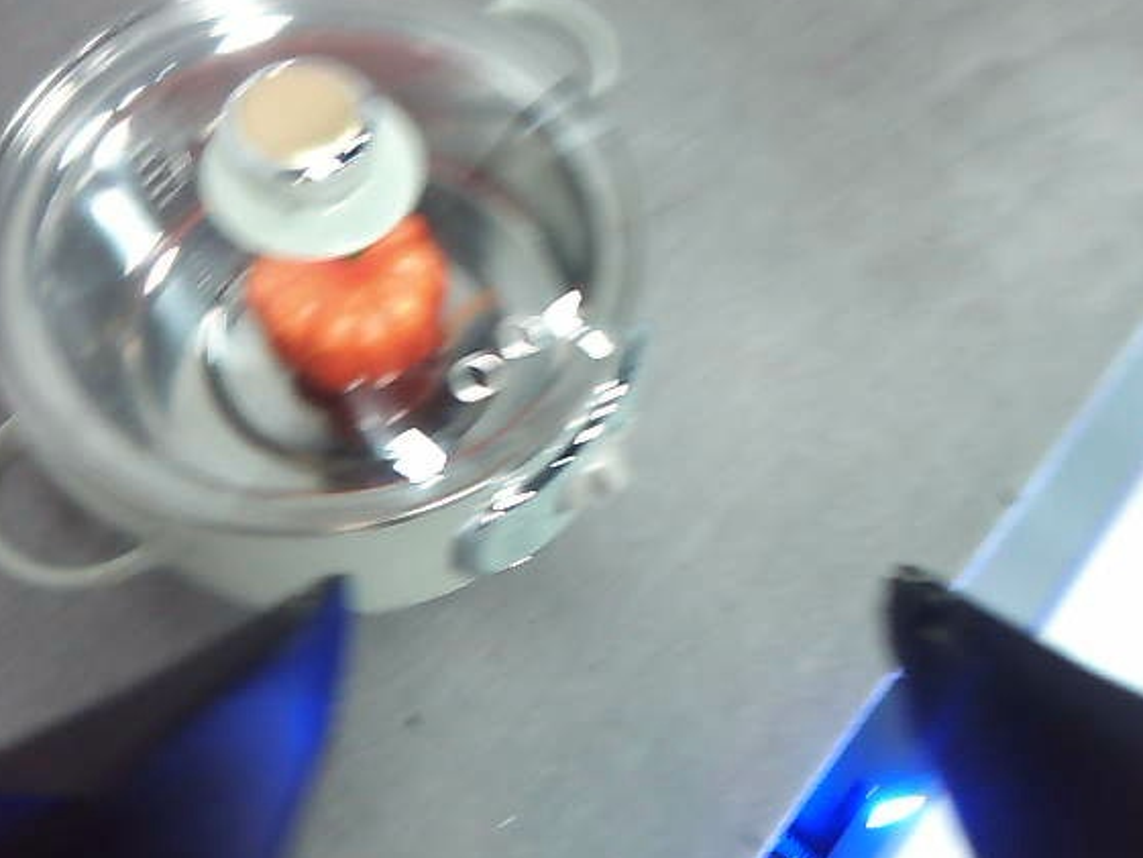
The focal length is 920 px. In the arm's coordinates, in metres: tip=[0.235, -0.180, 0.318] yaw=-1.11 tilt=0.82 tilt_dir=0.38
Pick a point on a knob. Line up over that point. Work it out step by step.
Knob: at (314, 145)
Where the gripper would land: (557, 781)
Gap right in the image ≈ -0.087 m
Gap up in the image ≈ 0.173 m
Image right, in the arm's axes = (cos(yaw), sin(yaw)) = (cos(-1.11), sin(-1.11)) = (0.445, -0.896)
Image up, in the arm's axes = (-sin(yaw), cos(yaw)) = (0.896, 0.445)
Move = gap right × image right + gap up × image up = -0.087 × (0.445, -0.896) + 0.173 × (0.896, 0.445) = (0.116, 0.155) m
New position = tip + move = (0.235, -0.180) + (0.116, 0.155) = (0.351, -0.025) m
Length of the move = √(0.116² + 0.155²) = 0.194 m
Already lined up (within 0.02 m)? 0.194 ≥ 0.02, so no
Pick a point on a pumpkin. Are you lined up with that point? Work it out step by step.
Pumpkin: at (353, 306)
Where the gripper would land: (557, 781)
Gap right in the image ≈ -0.093 m
Gap up in the image ≈ 0.175 m
Image right, in the arm's axes = (cos(yaw), sin(yaw)) = (cos(-1.11), sin(-1.11)) = (0.445, -0.896)
Image up, in the arm's axes = (-sin(yaw), cos(yaw)) = (0.896, 0.445)
Move = gap right × image right + gap up × image up = -0.093 × (0.445, -0.896) + 0.175 × (0.896, 0.445) = (0.115, 0.161) m
New position = tip + move = (0.235, -0.180) + (0.115, 0.161) = (0.350, -0.019) m
Length of the move = √(0.115² + 0.161²) = 0.198 m
Lined up (within 0.02 m)? 0.198 ≥ 0.02, so no
